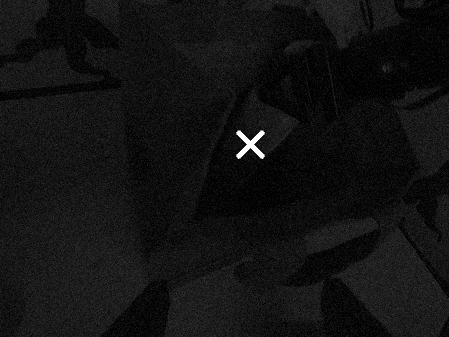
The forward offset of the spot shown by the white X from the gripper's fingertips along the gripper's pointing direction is twenty-six centimetres.
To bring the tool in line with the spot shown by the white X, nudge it right.
